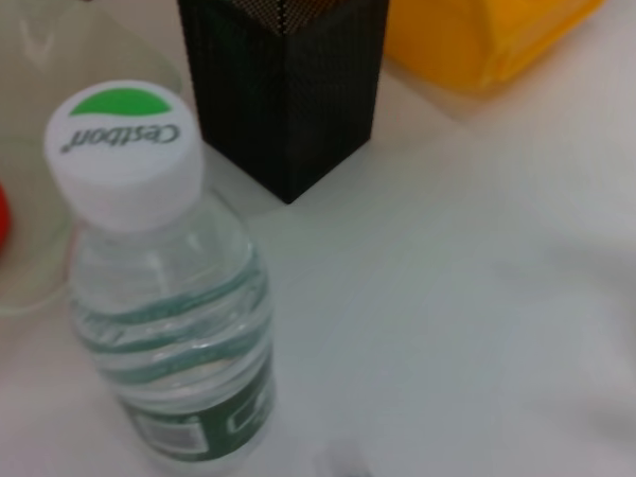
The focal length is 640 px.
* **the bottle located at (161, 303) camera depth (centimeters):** 16.9
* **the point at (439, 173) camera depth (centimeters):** 36.6
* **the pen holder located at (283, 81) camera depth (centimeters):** 27.8
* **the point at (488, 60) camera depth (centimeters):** 34.4
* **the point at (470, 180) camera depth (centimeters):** 36.3
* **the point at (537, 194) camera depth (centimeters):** 36.0
